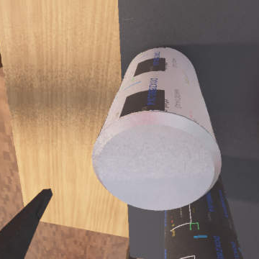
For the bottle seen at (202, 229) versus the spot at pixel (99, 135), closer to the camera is the spot at pixel (99, 135).
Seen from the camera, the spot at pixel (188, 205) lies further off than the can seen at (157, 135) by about ninety-eight millimetres.
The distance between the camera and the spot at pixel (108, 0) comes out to one hundred eighty-four millimetres.
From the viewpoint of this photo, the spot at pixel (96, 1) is one hundred eighty-six millimetres away.
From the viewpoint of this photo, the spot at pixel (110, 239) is one thousand eight hundred sixteen millimetres away.
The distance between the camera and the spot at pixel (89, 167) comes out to two hundred ninety-one millimetres.
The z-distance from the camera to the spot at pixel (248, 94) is two hundred seven millimetres.
